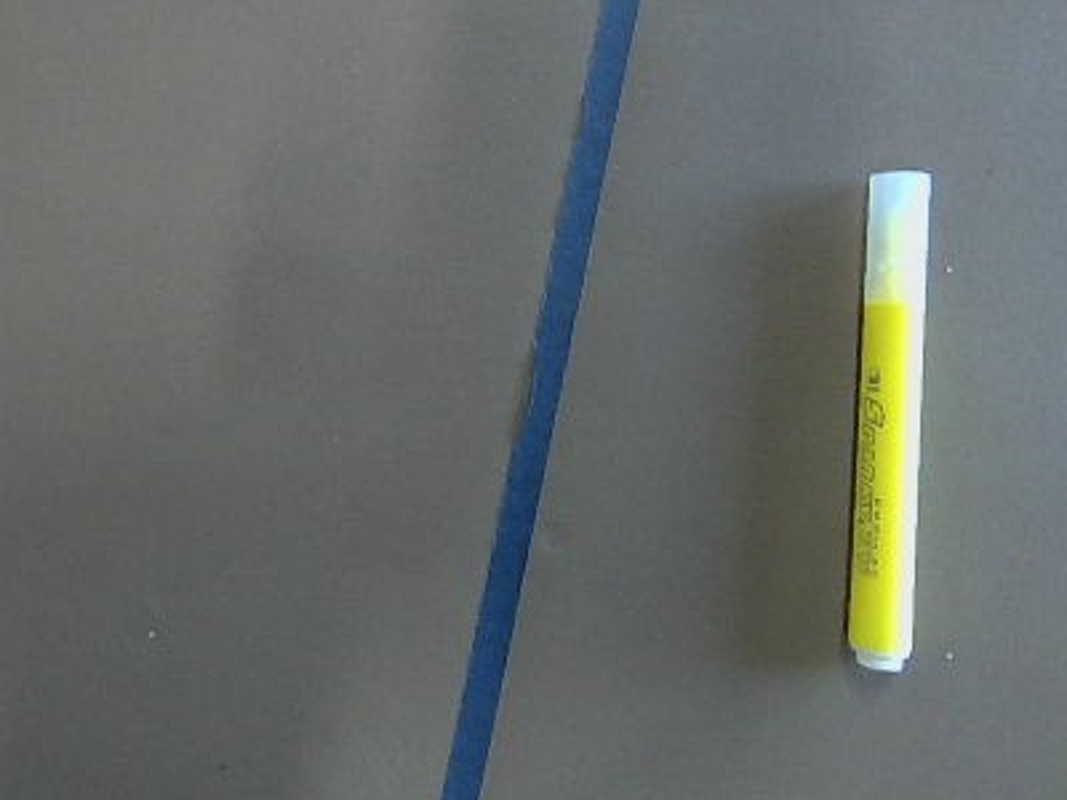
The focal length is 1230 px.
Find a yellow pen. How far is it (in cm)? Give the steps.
Pixel: (900, 198)
Opposite edges: (879, 670), (898, 172)
Apparent span = sqrt((898 - 879)^2 + (670 - 172)^2) = 498 px
Real span: about 13.4 cm
Depth = focal length * real span / apparent span = 1230 * 13.4 / 498 = 33.1 cm
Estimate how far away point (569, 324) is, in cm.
35.0
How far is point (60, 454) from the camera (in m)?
0.36
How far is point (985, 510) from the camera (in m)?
0.34
